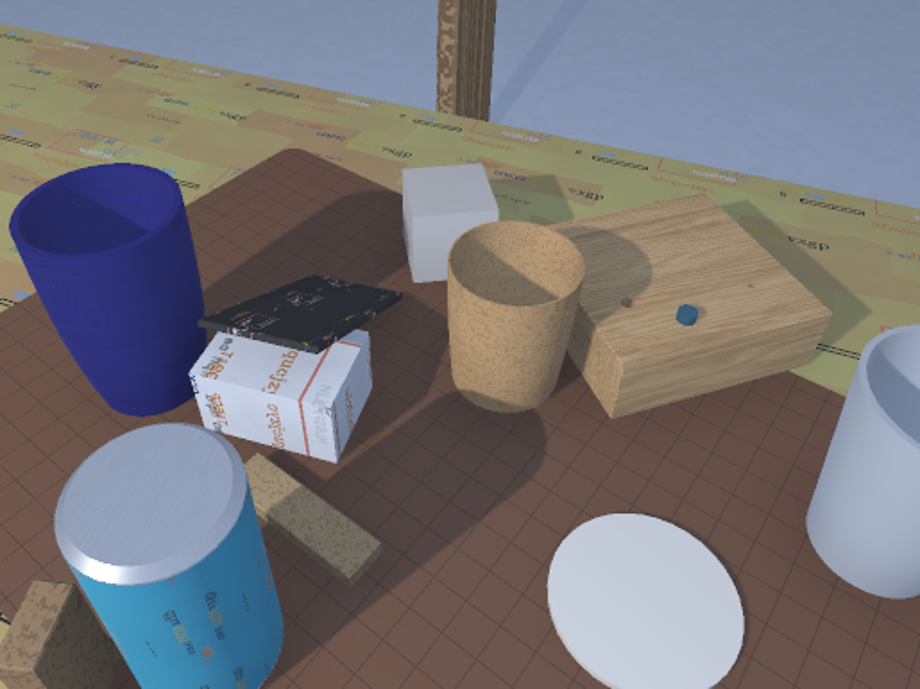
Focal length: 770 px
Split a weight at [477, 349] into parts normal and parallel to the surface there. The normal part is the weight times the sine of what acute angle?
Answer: About 3°
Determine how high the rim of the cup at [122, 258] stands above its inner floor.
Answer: About 4.9 inches
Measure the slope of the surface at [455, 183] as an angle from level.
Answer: About 0°
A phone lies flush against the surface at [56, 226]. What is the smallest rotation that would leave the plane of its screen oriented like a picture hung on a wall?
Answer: About 1°
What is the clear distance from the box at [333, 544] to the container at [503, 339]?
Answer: About 4.2 inches
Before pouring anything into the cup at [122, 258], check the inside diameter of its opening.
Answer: About 3.0 inches
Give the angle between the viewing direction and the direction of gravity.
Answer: About 44°
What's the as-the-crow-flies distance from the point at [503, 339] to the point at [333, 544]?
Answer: About 5.3 inches
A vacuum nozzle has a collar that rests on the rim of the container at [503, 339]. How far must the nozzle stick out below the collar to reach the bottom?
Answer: About 3.2 inches
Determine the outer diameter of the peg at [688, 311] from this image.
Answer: About 0.4 inches
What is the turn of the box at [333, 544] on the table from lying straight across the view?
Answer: About 36°
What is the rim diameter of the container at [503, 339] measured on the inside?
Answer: About 2.8 inches
